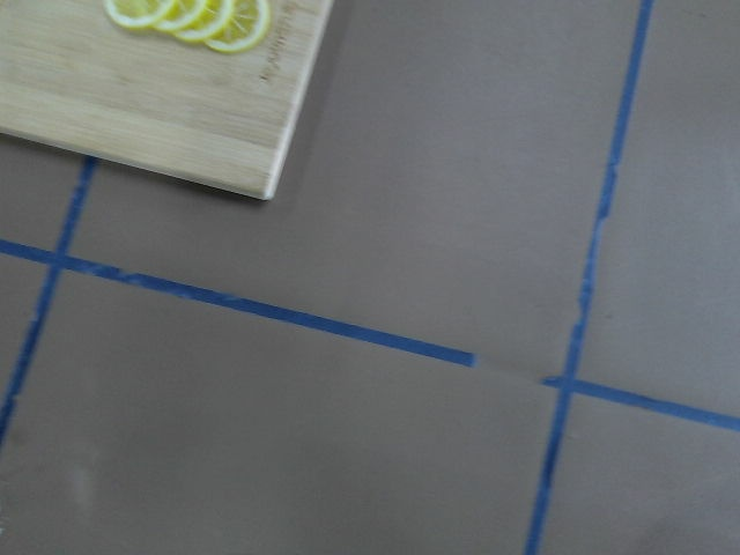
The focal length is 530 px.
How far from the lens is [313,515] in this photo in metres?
0.378

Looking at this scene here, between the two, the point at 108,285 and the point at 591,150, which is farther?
the point at 591,150

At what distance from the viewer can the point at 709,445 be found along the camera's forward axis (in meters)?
0.398

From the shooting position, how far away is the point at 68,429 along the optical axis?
0.371m

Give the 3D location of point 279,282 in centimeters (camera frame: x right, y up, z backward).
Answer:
(-6.7, -0.5, -38.9)

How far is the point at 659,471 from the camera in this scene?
1.293ft

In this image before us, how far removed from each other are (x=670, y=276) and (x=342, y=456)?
280 millimetres

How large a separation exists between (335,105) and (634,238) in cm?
24.8

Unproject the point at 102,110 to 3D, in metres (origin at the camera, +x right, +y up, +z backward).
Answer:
(-0.194, 0.119, -0.384)

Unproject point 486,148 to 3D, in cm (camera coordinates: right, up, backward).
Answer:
(8.7, 9.7, -40.7)

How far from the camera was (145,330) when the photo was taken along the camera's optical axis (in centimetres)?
38.0

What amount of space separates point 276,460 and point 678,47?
44.3 centimetres

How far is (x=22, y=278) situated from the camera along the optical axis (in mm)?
378

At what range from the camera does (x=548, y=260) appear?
40.3 cm

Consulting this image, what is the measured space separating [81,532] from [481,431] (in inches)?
11.32

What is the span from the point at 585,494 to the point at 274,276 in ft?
0.908

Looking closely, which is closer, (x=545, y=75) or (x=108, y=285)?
(x=108, y=285)

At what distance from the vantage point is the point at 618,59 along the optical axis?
42.0 cm

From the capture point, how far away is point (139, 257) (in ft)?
1.260

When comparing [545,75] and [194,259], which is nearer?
[194,259]

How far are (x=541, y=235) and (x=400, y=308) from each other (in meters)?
0.121
